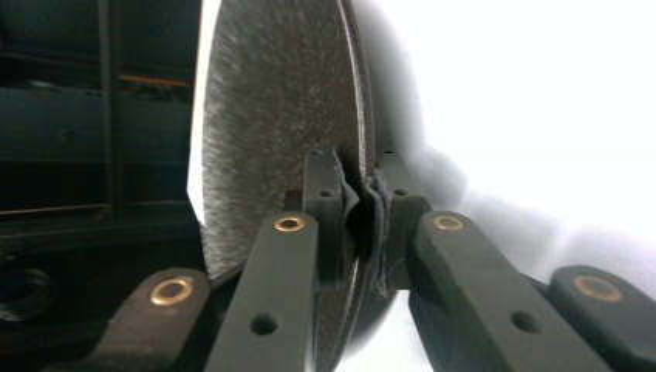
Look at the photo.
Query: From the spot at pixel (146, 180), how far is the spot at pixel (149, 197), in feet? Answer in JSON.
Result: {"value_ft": 0.3}
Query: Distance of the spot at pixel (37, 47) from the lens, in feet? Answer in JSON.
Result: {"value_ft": 5.5}
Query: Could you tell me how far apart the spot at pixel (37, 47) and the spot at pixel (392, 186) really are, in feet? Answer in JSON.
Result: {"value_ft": 7.4}
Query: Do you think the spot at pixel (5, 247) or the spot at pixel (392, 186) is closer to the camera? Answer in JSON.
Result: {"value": "spot at pixel (392, 186)"}
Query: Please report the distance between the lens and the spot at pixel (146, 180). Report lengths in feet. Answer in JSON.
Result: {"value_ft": 5.1}
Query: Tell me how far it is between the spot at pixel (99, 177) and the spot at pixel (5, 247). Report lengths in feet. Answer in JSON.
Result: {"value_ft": 1.4}
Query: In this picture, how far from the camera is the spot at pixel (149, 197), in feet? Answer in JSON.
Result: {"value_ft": 5.2}
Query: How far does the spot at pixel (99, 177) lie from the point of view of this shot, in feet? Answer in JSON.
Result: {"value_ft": 5.1}
